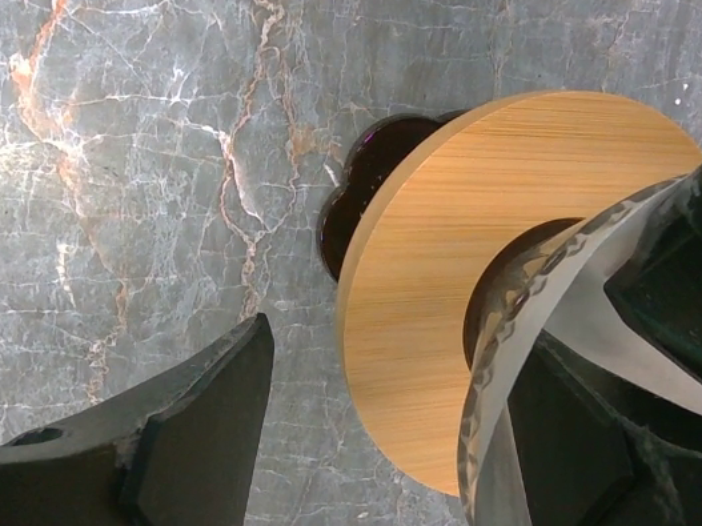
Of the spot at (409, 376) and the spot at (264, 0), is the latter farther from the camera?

yes

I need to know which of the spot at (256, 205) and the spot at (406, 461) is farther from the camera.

As for the spot at (256, 205) and the spot at (406, 461), the farther away is the spot at (256, 205).

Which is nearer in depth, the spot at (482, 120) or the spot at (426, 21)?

In the depth comparison of the spot at (482, 120) and the spot at (426, 21), the closer one is the spot at (482, 120).

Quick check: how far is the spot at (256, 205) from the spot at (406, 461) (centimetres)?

The direct distance between the spot at (256, 205) and the spot at (406, 461) works out to 11.2 cm.

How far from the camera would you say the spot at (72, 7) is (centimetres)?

From the lens, the spot at (72, 7) is about 18.8 cm away.

